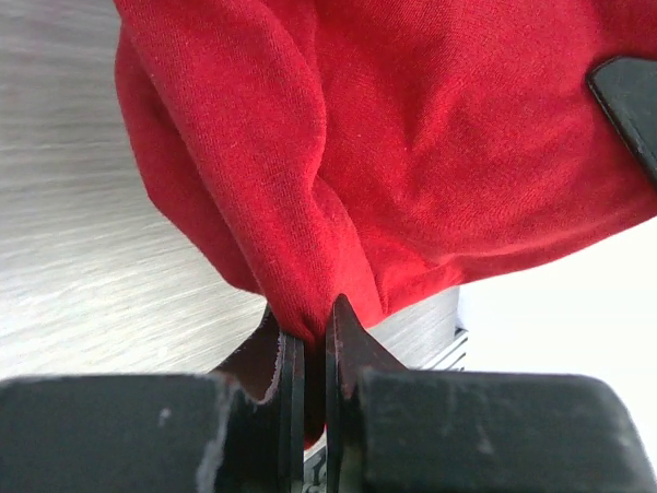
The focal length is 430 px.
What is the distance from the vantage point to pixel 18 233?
0.216 meters

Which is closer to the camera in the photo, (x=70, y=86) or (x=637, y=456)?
(x=637, y=456)

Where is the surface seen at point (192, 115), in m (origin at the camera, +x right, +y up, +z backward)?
(-0.035, 0.034, -0.110)

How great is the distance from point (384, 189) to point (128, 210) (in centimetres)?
18.0

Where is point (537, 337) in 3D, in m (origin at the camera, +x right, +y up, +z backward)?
(0.338, -0.147, -0.697)

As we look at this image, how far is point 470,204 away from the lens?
16.0cm

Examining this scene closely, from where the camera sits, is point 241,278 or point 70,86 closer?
point 241,278

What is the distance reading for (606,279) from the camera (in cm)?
61.6

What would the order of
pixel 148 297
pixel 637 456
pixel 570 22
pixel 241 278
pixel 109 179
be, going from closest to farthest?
pixel 637 456 → pixel 241 278 → pixel 570 22 → pixel 109 179 → pixel 148 297

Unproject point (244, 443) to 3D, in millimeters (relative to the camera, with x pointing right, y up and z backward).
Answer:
(-8, -20, -42)

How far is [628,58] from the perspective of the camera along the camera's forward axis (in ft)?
0.509

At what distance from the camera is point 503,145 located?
0.158 meters

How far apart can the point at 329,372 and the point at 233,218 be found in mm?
51

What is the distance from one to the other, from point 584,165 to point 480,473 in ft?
0.579

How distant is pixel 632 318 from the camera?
0.605m

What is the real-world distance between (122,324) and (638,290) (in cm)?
64.8

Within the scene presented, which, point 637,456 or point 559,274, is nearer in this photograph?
point 637,456

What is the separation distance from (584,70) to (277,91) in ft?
0.403

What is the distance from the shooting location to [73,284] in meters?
0.242

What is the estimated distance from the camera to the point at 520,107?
15.6 centimetres

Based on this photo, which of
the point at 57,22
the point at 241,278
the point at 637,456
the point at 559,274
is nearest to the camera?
the point at 637,456

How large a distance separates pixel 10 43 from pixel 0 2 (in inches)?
0.66

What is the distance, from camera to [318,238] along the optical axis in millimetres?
114
